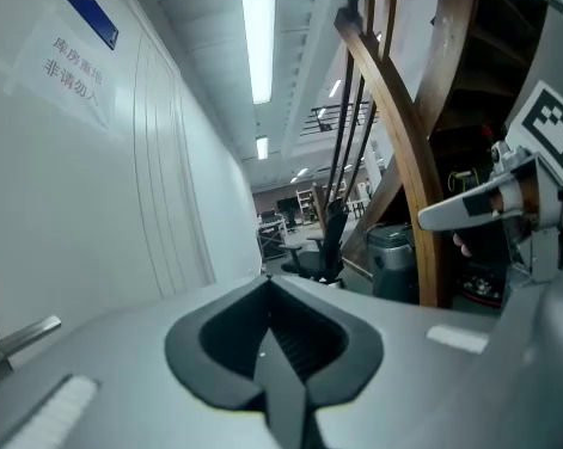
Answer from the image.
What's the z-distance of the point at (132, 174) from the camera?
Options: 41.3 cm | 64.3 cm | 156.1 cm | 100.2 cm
41.3 cm
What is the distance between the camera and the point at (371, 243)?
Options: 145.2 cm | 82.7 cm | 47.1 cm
145.2 cm
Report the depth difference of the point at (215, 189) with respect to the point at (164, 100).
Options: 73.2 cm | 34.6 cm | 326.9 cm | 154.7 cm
73.2 cm
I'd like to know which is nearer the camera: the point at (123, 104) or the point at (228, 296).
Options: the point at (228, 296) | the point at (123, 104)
the point at (228, 296)
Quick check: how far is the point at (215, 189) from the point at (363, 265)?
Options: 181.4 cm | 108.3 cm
181.4 cm
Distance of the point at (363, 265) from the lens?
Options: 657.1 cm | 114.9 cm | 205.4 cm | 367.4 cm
205.4 cm
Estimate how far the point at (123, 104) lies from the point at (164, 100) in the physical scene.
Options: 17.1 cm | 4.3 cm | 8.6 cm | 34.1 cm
34.1 cm
